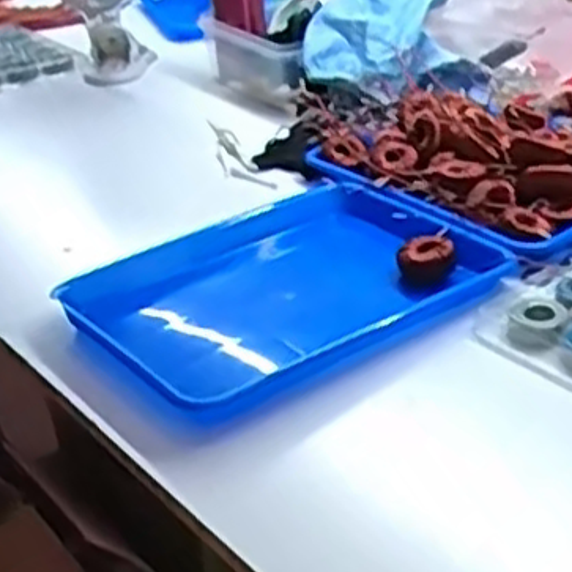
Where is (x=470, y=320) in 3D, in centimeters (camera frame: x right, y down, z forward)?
(14.6, 2.7, 80.8)

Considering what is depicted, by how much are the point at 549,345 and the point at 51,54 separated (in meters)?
1.00

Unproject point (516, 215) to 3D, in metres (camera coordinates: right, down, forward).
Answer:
(0.202, -0.062, 0.895)

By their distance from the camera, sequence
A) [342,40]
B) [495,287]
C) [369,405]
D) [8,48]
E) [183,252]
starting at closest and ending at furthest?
1. [369,405]
2. [495,287]
3. [183,252]
4. [342,40]
5. [8,48]

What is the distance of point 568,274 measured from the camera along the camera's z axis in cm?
84.2

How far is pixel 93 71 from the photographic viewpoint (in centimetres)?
149.8

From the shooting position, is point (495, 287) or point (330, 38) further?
point (330, 38)

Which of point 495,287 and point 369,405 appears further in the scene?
point 495,287

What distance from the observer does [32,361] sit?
2.725 feet

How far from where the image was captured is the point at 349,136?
1.06m

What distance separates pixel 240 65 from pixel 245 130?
8.8cm

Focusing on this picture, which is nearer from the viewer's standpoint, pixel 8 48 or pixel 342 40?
pixel 342 40

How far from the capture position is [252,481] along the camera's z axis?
0.74 m

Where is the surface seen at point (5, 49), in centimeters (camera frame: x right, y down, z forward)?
(-41.0, -34.6, 152.7)

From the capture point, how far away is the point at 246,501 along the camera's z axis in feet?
2.44

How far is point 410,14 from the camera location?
1227mm

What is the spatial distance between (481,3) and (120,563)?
2.904 ft

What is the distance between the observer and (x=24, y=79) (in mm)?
1462

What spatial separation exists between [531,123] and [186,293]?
0.40 m

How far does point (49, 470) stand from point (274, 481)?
3.191 ft

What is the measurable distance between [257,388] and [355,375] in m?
0.09

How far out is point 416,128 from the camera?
1.01 meters

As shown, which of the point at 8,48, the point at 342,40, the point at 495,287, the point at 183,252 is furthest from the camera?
the point at 8,48
